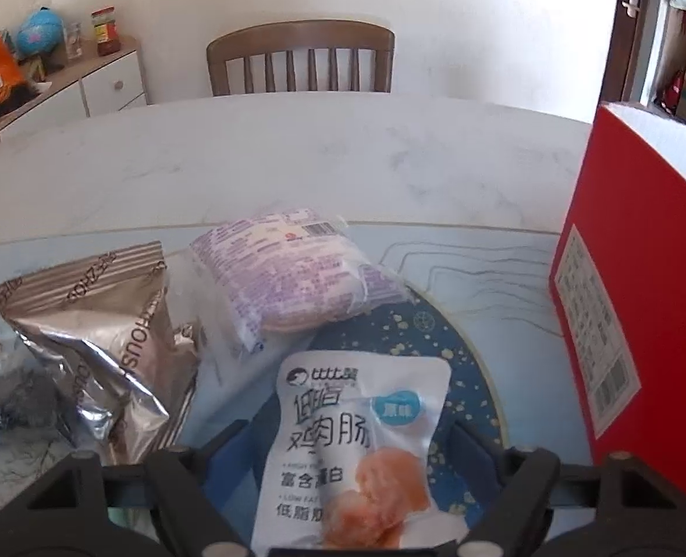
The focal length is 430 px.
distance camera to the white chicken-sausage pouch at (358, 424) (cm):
13.9
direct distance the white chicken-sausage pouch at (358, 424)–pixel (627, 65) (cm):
321.3
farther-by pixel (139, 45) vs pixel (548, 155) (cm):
62.8
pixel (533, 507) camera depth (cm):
6.4
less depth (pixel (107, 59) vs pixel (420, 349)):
pixel (420, 349)
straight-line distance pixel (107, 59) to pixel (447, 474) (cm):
116.3
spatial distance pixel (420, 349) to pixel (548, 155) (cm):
28.2
